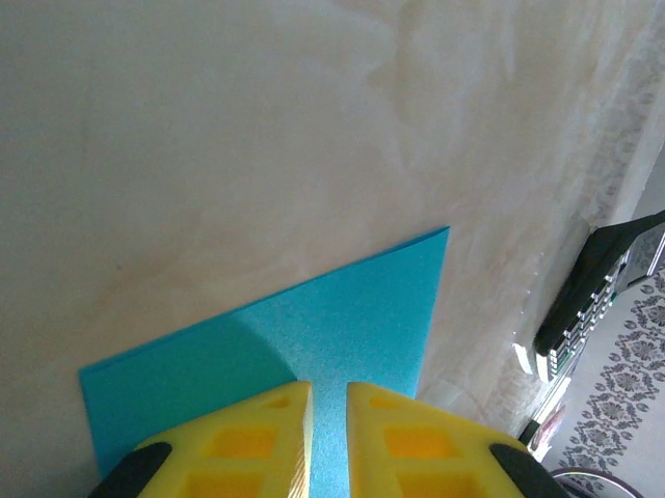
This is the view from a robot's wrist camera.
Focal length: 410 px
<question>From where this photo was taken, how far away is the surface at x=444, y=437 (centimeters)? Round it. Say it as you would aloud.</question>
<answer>Seven centimetres</answer>
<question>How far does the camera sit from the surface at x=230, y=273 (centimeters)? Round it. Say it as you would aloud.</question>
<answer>Seven centimetres</answer>
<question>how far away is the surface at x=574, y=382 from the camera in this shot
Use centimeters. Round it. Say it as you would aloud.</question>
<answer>Sixty-five centimetres</answer>
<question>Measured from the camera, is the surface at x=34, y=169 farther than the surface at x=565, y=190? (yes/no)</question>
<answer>No</answer>
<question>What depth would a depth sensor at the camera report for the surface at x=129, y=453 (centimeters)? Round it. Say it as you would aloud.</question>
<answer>Six centimetres</answer>
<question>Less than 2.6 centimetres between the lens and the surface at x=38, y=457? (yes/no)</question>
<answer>No</answer>
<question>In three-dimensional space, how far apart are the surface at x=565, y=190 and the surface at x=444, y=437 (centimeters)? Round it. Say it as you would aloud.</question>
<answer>Eighteen centimetres</answer>
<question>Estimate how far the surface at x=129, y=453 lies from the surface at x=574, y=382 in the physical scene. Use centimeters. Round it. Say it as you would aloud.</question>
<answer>Seventy-six centimetres</answer>
